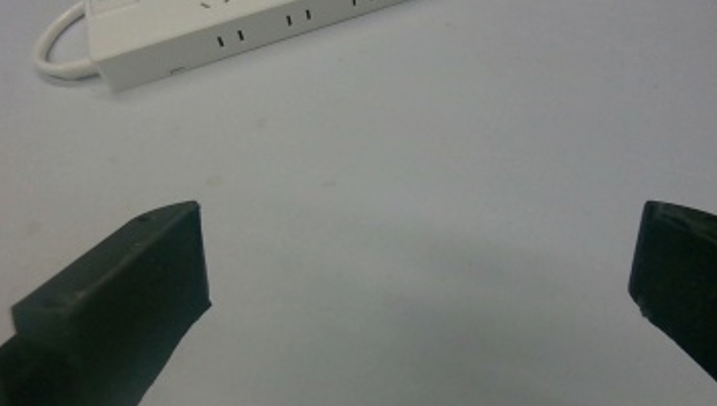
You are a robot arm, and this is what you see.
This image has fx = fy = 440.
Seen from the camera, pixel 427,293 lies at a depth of 18.6 cm.
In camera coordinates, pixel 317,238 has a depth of 20.4 cm.
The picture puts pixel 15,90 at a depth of 27.7 cm.
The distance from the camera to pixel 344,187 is 21.8 cm.
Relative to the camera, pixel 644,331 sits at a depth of 17.1 cm.
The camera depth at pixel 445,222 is 20.3 cm.
